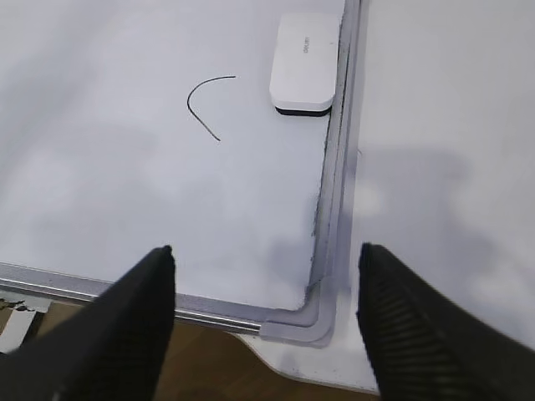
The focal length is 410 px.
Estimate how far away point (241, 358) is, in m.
0.309
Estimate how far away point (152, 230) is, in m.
0.342
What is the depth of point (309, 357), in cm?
29.3
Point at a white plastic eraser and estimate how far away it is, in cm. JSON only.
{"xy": [305, 62], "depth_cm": 40.9}
